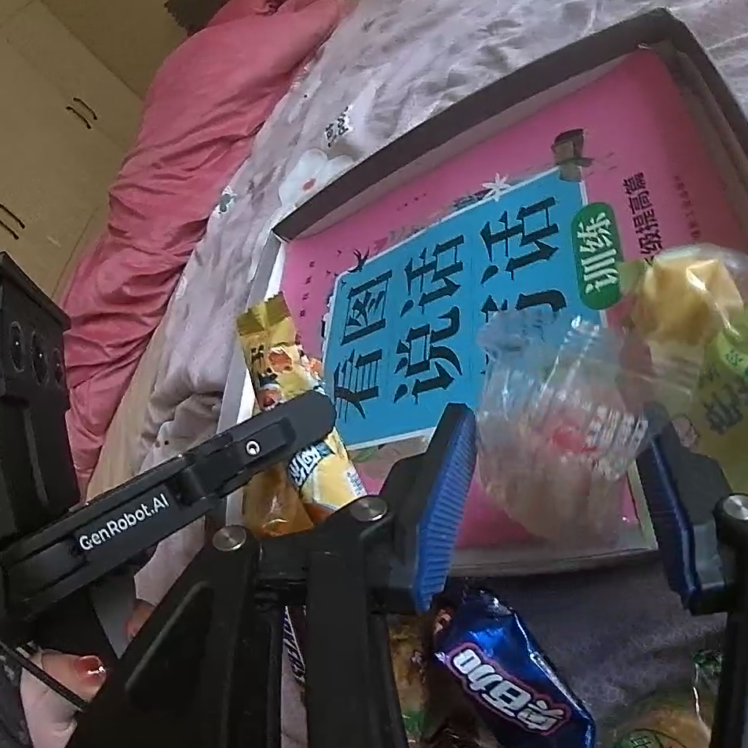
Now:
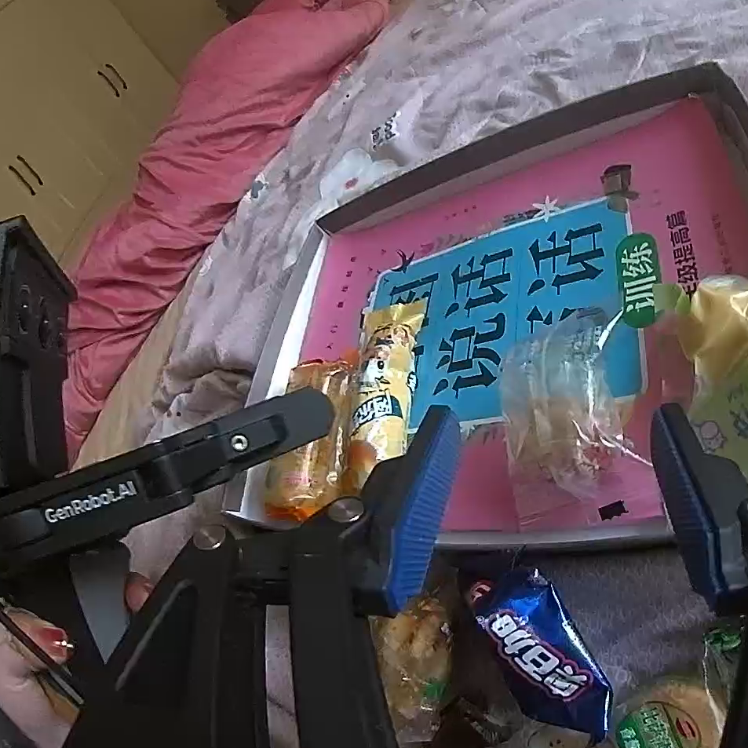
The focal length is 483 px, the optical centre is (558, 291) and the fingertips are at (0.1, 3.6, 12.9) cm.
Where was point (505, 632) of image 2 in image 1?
[469, 668]
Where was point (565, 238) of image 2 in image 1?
[517, 217]
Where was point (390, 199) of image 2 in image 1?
[342, 196]
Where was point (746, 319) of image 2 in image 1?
[707, 294]
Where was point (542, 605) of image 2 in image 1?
[507, 636]
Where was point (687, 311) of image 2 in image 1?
[641, 289]
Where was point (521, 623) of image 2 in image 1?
[485, 657]
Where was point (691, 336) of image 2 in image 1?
[645, 318]
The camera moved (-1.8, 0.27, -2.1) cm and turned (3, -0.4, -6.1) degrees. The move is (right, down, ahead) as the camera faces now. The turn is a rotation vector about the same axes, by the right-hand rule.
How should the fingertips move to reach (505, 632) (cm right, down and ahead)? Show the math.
In image 1: (469, 668)
Lens distortion: too large to triangulate
Depth by eye ≈ 11.1 cm
Right of the camera ≈ -1.5 cm
Down from the camera ≈ 9.6 cm
Offset = (right, down, depth) - fingertips = (-1.5, 9.6, 11.1) - (0.1, 3.6, 12.9) = (-1.6, 6.0, -1.8) cm
Between the fingers? no
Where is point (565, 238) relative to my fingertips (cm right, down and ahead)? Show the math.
In image 1: (517, 217)
Lens distortion: small
With the camera's turn undone = (517, 217) rotated by (-3, 0.4, 6.1) degrees = (527, 239)
Parallax in x = 527 - 565 = -38 px
Pixels from centre = 527 - 558 = -31 px
Depth = (focal length × move right - pixels from centre × move ahead) / parallax = (483 × (-1.8) - (-31) × (-2.1)) / (-38) = (-869.4 - 65.1) / (-38) = -934.5 / (-38) = 24.6 cm
Right of the camera = (x - centre x) × depth / focal length = (565 - 558) × 24.6 / 483 = 0.4 cm
Down from the camera = (y - centre y) × depth / focal length = (238 - 291) × 24.6 / 483 = -2.7 cm
Offset = (right, down, depth) - fingertips = (0.4, -2.7, 24.6) - (0.1, 3.6, 12.9) = (0.3, -6.3, 11.7) cm
Between the fingers? no
